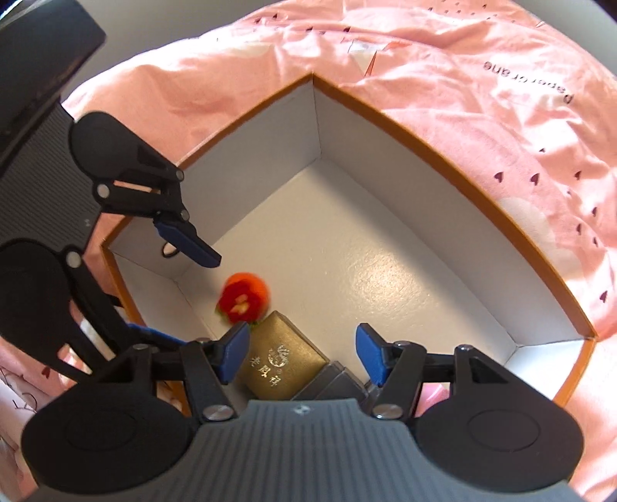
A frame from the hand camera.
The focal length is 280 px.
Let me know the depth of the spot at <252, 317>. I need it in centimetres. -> Somewhere near 28.1 centimetres.
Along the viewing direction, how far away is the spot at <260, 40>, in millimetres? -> I'd say 467 millimetres.
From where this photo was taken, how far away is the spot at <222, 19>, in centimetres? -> Around 102.9 centimetres.
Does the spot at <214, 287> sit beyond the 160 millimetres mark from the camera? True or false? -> true
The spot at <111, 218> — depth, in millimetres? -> The camera is 302 millimetres from the spot at <111, 218>.
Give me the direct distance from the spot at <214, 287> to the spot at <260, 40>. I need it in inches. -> The distance is about 19.9 inches.
